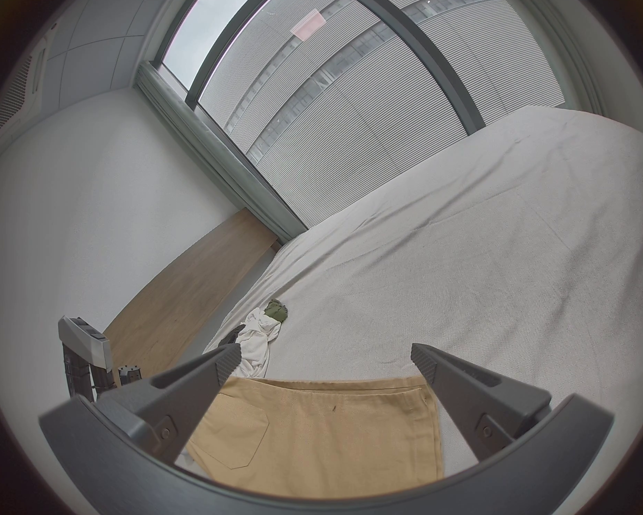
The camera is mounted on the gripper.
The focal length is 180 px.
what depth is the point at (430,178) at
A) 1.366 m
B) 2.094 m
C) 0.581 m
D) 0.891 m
C

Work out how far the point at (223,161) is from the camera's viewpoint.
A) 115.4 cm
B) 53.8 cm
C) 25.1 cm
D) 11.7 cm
A

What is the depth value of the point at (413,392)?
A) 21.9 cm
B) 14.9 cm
B

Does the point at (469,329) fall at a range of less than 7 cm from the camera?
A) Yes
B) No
B

